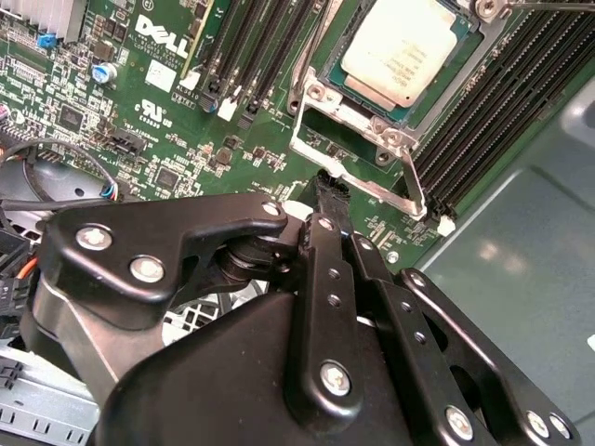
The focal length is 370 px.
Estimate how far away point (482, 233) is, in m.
0.204
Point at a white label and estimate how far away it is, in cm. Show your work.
Location: (160, 74)
Edges: (148, 70), (173, 82)
Size in pixels = √((173 − 148)² + (82 − 70)²) = 28 px
Real size ≈ 1.3 cm
Depth = focal length × real size ÷ size in pixels = 370 × 1.3 ÷ 28 = 17.2 cm
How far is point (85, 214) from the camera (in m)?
0.075
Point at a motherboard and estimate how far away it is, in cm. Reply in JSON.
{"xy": [412, 98], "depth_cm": 17.9}
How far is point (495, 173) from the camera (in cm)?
20.5
